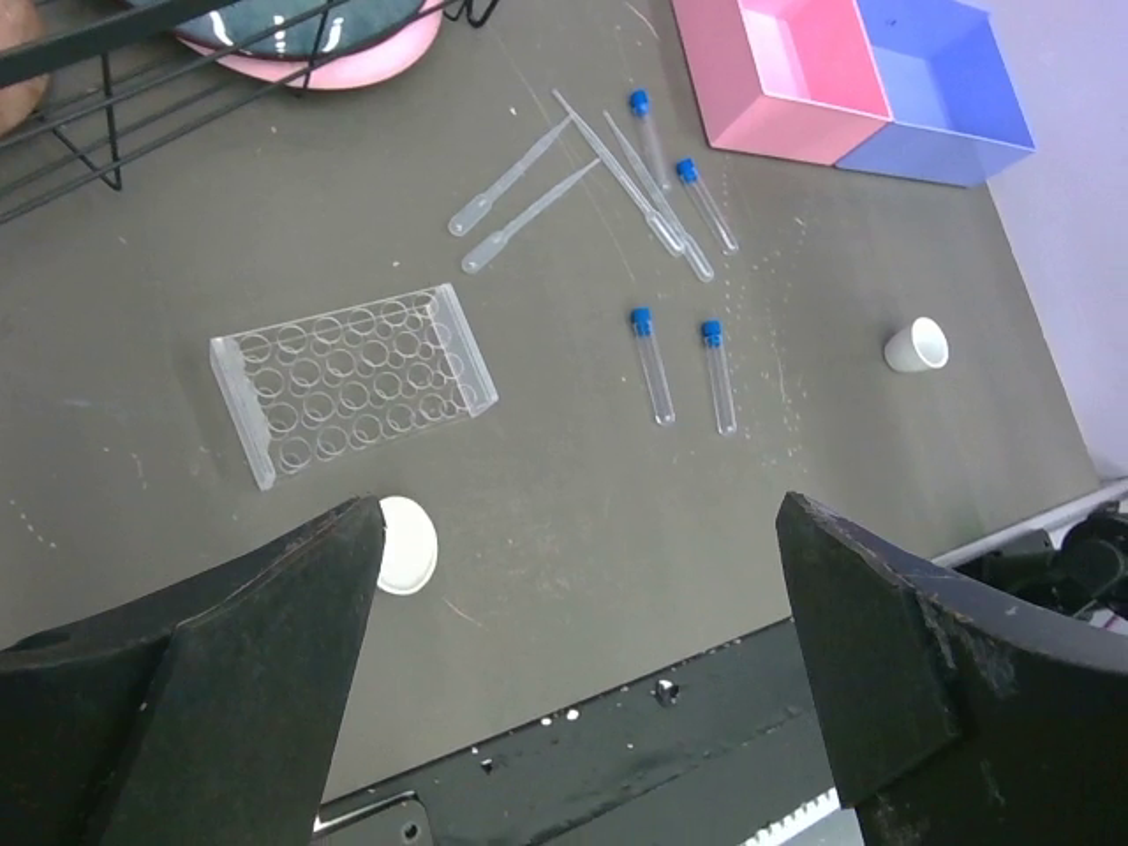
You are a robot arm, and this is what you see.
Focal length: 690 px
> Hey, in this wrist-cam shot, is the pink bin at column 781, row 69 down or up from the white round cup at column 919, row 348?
Up.
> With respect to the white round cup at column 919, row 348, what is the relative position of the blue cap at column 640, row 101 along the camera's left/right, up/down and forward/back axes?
Left 245mm, up 192mm and back 44mm.
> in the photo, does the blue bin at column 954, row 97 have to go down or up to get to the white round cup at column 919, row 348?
Down.
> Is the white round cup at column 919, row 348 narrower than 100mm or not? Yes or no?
Yes.
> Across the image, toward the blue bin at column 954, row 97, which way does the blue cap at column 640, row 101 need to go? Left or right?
Right.
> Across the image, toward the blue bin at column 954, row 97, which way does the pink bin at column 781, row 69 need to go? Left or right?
Right.
